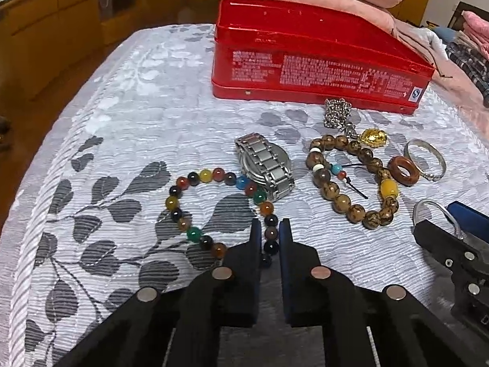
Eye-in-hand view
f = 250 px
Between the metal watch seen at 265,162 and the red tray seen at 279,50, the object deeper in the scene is the red tray.
